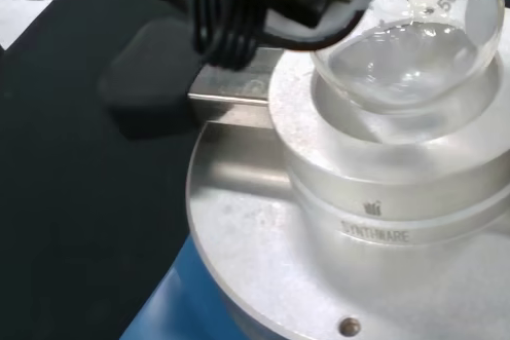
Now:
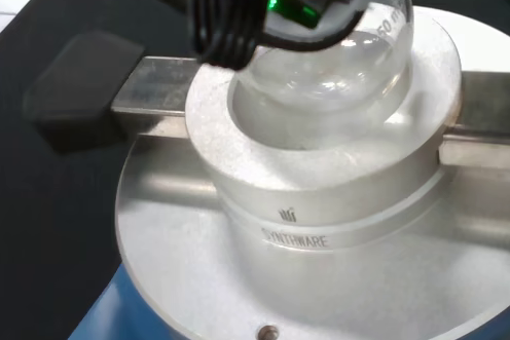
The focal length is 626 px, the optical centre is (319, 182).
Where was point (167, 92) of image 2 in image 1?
[245, 81]
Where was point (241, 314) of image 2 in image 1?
[321, 306]
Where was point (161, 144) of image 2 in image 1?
[231, 133]
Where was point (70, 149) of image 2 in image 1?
[142, 134]
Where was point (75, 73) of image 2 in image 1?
[150, 58]
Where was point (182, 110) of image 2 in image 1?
[264, 99]
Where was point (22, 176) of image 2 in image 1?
[64, 159]
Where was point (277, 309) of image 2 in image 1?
[357, 302]
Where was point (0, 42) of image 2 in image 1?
[40, 25]
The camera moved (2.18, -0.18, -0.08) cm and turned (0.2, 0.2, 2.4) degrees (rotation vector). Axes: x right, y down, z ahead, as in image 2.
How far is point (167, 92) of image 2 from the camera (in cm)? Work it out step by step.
Same point in image 1: (245, 81)
Lens distortion: small
With the camera's turn undone = (245, 81) rotated by (-0.2, -0.2, -2.4) degrees = (239, 86)
Shift in x = 239 - 167 = 72 px
Pixels from centre = 239 - 319 = -80 px
Depth = (focal length × move right - pixels from centre × move ahead) / shift = (626 × 2.18 - (-80) × (-0.08)) / 72 = (1364.68 - 6.4) / 72 = 1358.28 / 72 = 18.9 cm
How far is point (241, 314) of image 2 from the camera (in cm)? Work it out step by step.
Same point in image 1: (321, 306)
Lens distortion: small
With the camera's turn undone = (321, 306) rotated by (-0.2, -0.2, -2.4) degrees = (324, 308)
Shift in x = 324 - 241 = 83 px
Pixels from centre = 324 - 319 = 5 px
Depth = (focal length × move right - pixels from centre × move ahead) / shift = (626 × 2.18 - 5 × (-0.08)) / 83 = (1364.68 - (-0.4)) / 83 = 1365.08 / 83 = 16.4 cm
